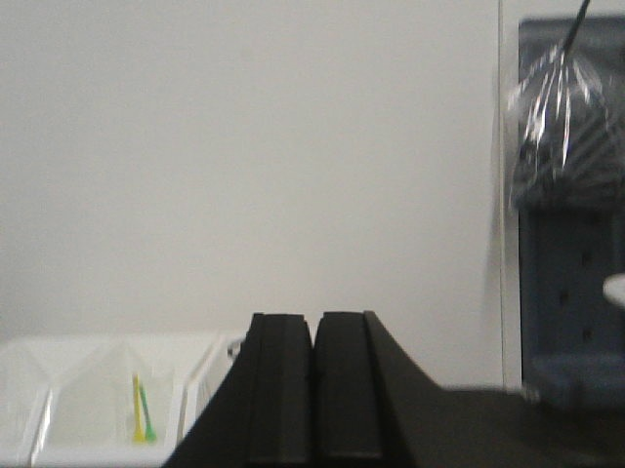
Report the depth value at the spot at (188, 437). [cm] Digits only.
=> 7.2
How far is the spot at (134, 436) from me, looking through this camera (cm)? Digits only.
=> 60.4
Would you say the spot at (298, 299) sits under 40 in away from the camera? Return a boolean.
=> True
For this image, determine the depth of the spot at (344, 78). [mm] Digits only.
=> 759
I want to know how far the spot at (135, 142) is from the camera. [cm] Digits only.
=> 77.5
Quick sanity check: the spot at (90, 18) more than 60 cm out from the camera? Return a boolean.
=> True
